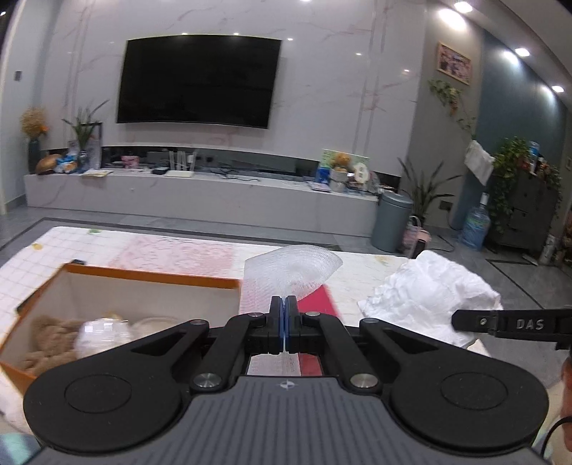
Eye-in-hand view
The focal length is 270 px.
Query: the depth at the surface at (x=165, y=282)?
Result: About 0.34m from the camera.
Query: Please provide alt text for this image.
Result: A black robotic gripper above an open box and crumpled white material in a modern living room.
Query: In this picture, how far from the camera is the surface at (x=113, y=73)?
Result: About 1.45m from the camera.
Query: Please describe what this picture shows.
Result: A black gripper reaches over a light-coloured surface holding an open box and crumpled white material, in a living room with a marble-patterned wall and several plants.
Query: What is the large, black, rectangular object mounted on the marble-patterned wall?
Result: A television
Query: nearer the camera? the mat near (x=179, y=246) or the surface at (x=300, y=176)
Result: It's the mat near (x=179, y=246).
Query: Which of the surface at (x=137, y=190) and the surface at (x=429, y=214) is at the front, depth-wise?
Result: It looks like the surface at (x=137, y=190) is nearer.
